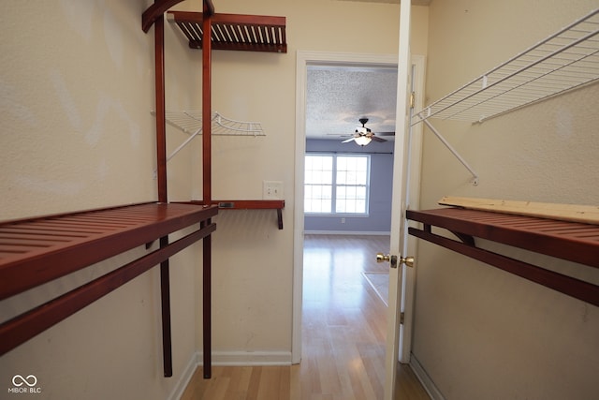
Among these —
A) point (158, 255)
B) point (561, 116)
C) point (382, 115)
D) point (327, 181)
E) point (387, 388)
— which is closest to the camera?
point (158, 255)

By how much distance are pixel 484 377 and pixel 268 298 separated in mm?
1194

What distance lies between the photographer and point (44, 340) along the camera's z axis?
612 mm

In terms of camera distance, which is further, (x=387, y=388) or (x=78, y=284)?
(x=387, y=388)

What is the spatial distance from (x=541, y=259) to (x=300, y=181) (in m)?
1.17

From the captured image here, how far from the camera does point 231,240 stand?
1.58 meters

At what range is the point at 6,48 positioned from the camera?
1.74 feet

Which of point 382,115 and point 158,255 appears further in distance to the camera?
point 382,115

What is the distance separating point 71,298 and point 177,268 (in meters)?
1.05

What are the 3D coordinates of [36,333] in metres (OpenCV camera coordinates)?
(-0.34, 0.18, 0.30)

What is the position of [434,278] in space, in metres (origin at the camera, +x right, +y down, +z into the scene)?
(0.83, 0.48, 1.43)

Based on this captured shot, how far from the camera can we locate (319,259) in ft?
13.3

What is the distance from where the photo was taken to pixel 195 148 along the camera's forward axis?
1505mm

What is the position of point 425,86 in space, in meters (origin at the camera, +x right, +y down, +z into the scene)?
(0.84, -0.75, 1.55)

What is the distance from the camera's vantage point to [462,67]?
3.98 ft

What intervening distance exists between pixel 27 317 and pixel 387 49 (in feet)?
6.19

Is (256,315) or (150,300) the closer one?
(150,300)

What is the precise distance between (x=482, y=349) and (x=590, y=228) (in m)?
0.83

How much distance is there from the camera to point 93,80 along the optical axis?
0.75m

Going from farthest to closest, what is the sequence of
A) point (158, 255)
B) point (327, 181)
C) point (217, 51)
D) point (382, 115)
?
point (327, 181) > point (382, 115) > point (217, 51) > point (158, 255)

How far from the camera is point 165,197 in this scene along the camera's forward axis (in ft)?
3.37

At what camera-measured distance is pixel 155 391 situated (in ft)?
3.70

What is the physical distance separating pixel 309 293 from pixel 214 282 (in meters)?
1.47
